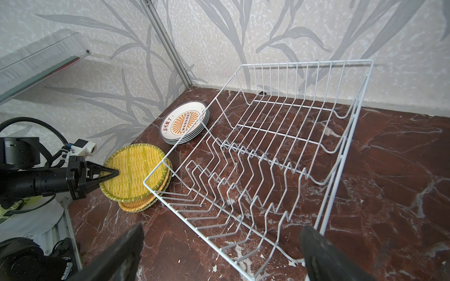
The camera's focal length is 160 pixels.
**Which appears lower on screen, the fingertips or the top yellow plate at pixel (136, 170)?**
In the camera image, the fingertips appear lower than the top yellow plate at pixel (136, 170).

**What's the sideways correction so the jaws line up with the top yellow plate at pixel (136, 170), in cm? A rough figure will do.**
It comes to 25 centimetres left.

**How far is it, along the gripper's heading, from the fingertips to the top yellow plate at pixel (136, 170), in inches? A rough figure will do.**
About 12 inches, forward only.

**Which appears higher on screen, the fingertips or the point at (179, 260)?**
In the 2D image, the fingertips appear higher than the point at (179, 260).

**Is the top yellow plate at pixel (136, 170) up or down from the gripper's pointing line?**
It's down in the gripper's frame.

